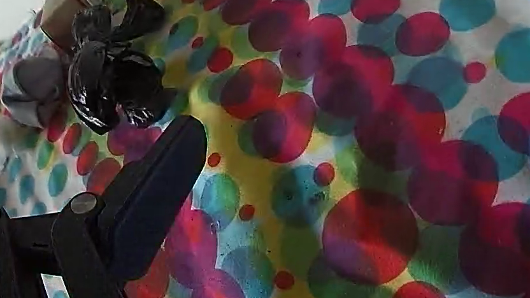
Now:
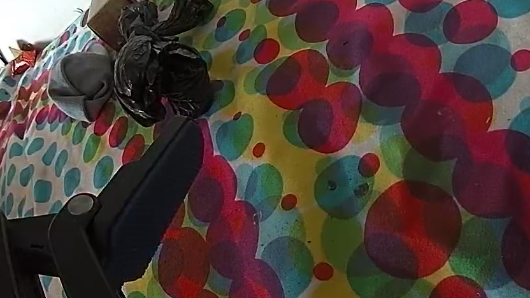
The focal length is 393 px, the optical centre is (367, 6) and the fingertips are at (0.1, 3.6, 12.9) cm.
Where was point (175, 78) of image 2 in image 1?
[129, 86]
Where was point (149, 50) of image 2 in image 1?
[103, 56]
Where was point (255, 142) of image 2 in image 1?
[210, 152]
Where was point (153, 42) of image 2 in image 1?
[107, 48]
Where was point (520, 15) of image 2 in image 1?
[472, 28]
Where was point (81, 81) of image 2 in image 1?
[33, 85]
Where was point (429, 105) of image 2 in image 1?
[382, 115]
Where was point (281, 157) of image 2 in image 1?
[236, 167]
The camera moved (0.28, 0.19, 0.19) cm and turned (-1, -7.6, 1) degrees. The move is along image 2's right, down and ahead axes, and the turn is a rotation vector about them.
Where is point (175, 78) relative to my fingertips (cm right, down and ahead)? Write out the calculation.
Same point in image 1: (129, 86)
Lens distortion: too large to triangulate
Depth by eye: about 17.7 cm
Right of the camera: about -9.6 cm
Down from the camera: about 3.6 cm
Offset = (right, down, depth) - fingertips = (-9.6, 3.6, 17.7) - (0.1, 3.6, 12.9) = (-9.7, 0.0, 4.8) cm
If I closed now, would that point be between the fingertips? no
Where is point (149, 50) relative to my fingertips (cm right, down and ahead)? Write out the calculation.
Same point in image 1: (103, 56)
Lens distortion: too large to triangulate
Depth by eye: about 17.6 cm
Right of the camera: about -11.0 cm
Down from the camera: about 2.2 cm
Offset = (right, down, depth) - fingertips = (-11.0, 2.2, 17.6) - (0.1, 3.6, 12.9) = (-11.1, -1.4, 4.7) cm
If I closed now, would that point be between the fingertips? no
